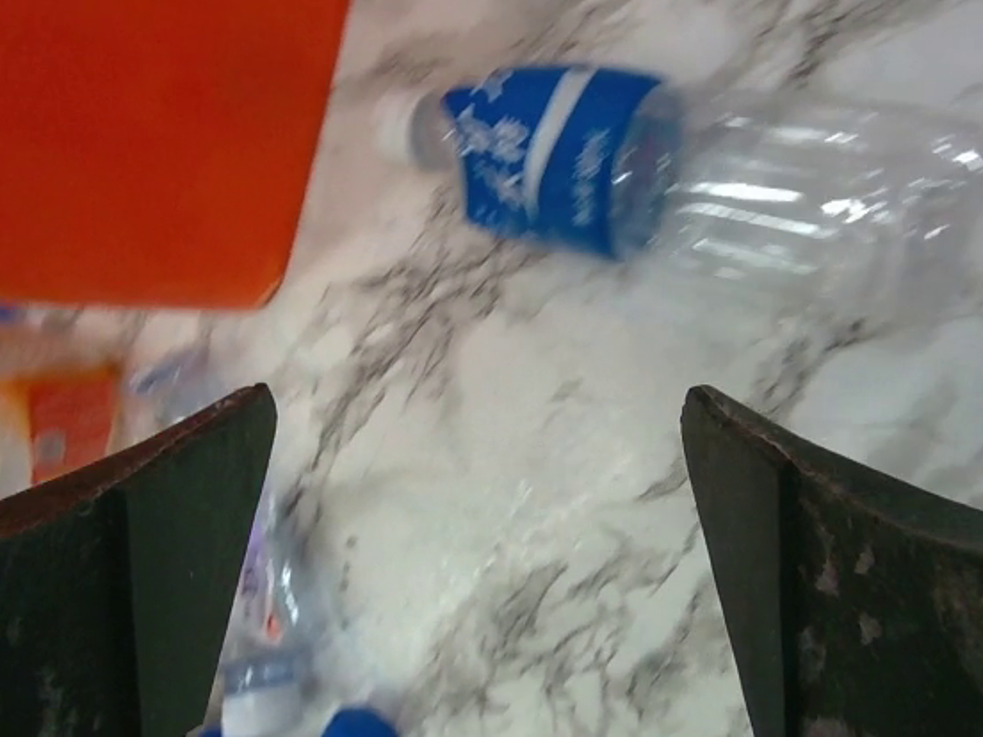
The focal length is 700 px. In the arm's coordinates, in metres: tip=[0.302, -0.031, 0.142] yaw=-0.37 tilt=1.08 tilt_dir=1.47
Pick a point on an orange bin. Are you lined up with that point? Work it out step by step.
Orange bin: at (134, 34)
Spot straight below the gripper: (640, 409)
Error right in the picture ≈ -0.146 m
Error up in the picture ≈ 0.134 m
Picture right, in the arm's axes = (cos(yaw), sin(yaw)) = (cos(-0.37), sin(-0.37)) = (0.932, -0.362)
Picture up, in the arm's axes = (-sin(yaw), cos(yaw)) = (0.362, 0.932)
Move = error right × picture right + error up × picture up = -0.146 × (0.932, -0.362) + 0.134 × (0.362, 0.932) = (-0.088, 0.178) m
Target = tip + move = (0.302, -0.031) + (-0.088, 0.178) = (0.214, 0.147) m
Distance to move = √((-0.088)² + 0.178²) = 0.199 m
Lined up (within 0.02 m)? 0.199 ≥ 0.02, so no
